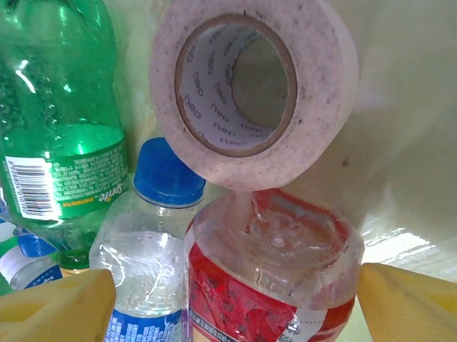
**If the goal is to get the white barcode label @ [31, 172] farther from the photo's vertical midline, should I tap its left or right side?**
right

**If you cut the photo in half but wanted to keep the green bottle @ [64, 157], which half would you throw away, right or left?**
right

**If a banner gradually covered the image from the bottom up, which of the white cap @ [13, 260] or the white barcode label @ [31, 172] would be hidden first?**
the white cap

**Scanning the photo from its left edge to its right, does the centre come after or before the green bottle @ [64, 157]?**
after

